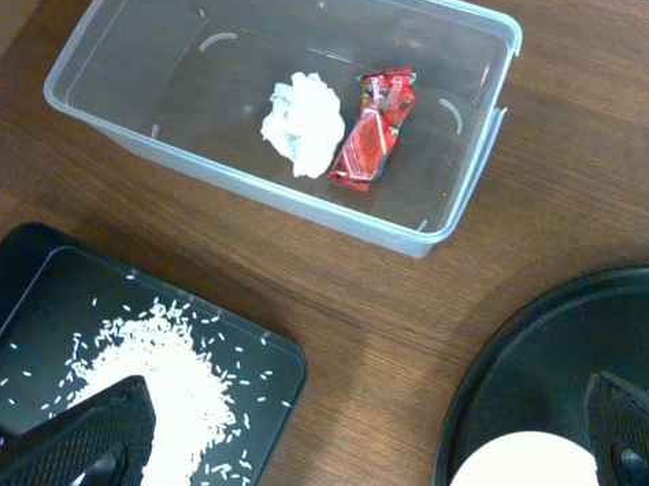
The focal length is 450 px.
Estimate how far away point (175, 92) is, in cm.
43.2
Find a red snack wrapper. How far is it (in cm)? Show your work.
Pixel: (388, 86)
Opposite edges: (355, 188), (395, 68)
Size in the image = √((395 − 355)² + (188 − 68)²) = 126 px
Real size ≈ 11.6 cm
Depth = focal length × real size ÷ size in the image = 450 × 11.6 ÷ 126 = 41.4 cm
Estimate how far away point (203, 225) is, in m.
0.394
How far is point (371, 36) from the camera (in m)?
0.407
